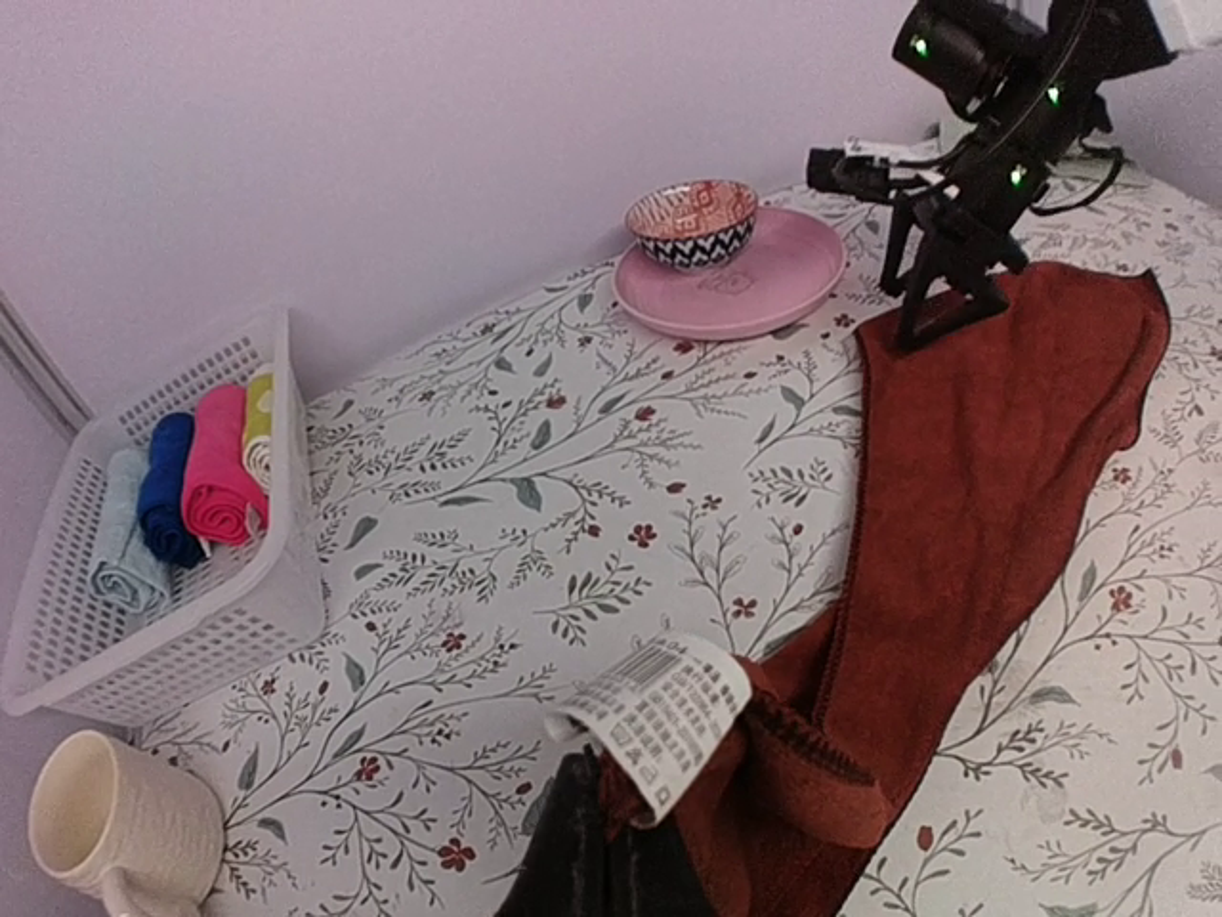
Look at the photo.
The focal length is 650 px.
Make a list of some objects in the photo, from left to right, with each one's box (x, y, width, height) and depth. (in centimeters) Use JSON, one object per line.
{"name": "white plastic basket", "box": [0, 313, 327, 413], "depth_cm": 31.6}
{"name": "white mug", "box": [29, 732, 194, 185], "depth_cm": 22.8}
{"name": "light blue rolled towel", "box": [90, 449, 80, 164], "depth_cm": 40.1}
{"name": "blue rolled towel", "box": [137, 413, 67, 156], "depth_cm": 42.4}
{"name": "pink rolled towel", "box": [183, 386, 86, 160], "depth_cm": 43.0}
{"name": "yellow-green rolled towel", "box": [242, 365, 31, 128], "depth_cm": 45.6}
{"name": "pink plate", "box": [615, 206, 231, 134], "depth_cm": 53.3}
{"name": "patterned bowl", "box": [626, 180, 132, 89], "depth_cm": 58.0}

